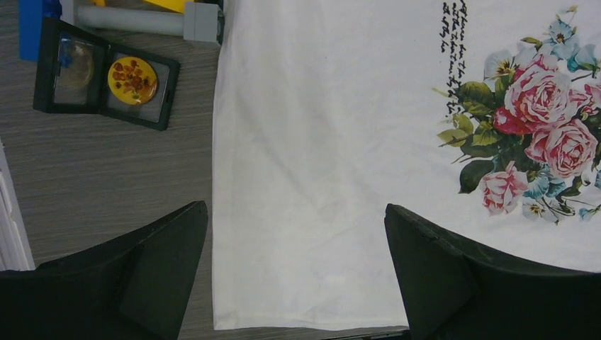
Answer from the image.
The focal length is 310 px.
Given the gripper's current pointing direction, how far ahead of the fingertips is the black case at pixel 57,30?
140 mm.

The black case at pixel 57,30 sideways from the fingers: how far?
174 mm to the left.

